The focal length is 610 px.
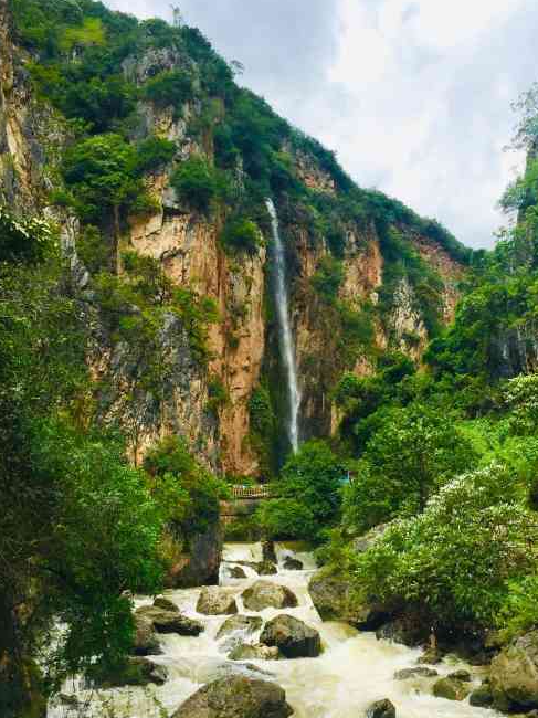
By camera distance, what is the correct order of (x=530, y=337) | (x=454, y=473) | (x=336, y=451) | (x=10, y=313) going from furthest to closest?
(x=336, y=451), (x=530, y=337), (x=454, y=473), (x=10, y=313)

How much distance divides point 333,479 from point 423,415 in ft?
25.3

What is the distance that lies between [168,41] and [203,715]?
43.2 meters

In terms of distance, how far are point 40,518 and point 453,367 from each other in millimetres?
31158

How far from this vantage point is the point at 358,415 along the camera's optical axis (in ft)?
119

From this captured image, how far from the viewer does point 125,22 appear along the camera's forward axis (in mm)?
49859

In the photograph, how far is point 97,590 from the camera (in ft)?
25.3

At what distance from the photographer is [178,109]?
3954 cm

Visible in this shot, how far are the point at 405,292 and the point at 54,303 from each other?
2023 inches

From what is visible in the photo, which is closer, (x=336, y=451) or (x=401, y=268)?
(x=336, y=451)

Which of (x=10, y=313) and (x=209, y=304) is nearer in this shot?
(x=10, y=313)

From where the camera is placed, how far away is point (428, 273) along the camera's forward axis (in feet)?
206

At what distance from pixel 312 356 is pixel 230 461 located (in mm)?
12707

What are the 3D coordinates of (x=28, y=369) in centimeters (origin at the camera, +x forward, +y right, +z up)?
(695, -264, -13)

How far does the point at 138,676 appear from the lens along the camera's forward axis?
10.7 metres

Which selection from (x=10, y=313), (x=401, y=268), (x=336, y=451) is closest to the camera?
(x=10, y=313)

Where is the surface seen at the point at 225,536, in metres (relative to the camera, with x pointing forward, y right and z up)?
(29.97, -2.09, -8.74)

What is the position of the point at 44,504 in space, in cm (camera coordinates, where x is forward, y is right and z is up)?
(689, -247, -161)

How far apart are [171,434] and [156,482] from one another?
581cm

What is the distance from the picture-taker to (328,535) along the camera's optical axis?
23848mm

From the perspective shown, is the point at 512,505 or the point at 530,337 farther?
the point at 530,337

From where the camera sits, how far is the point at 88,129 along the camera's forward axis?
1481 inches

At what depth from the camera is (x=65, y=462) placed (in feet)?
23.8
